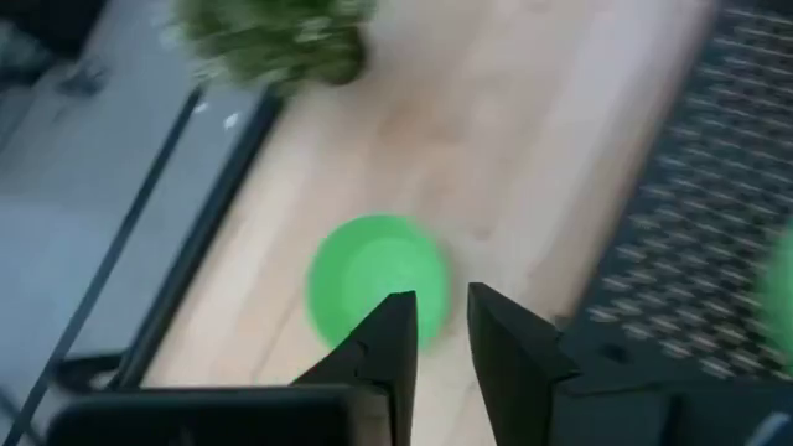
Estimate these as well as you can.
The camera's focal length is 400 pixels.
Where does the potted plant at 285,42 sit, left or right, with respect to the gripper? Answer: Left
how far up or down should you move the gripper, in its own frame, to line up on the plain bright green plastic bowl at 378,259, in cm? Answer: 10.0cm down
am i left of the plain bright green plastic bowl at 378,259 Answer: No
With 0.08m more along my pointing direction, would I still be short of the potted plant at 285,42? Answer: Yes
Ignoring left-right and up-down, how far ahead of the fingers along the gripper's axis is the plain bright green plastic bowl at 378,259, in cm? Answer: 24.4cm
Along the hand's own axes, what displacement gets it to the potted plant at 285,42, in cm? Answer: 8.8cm left, then 8.1cm up, then 20.0cm forward
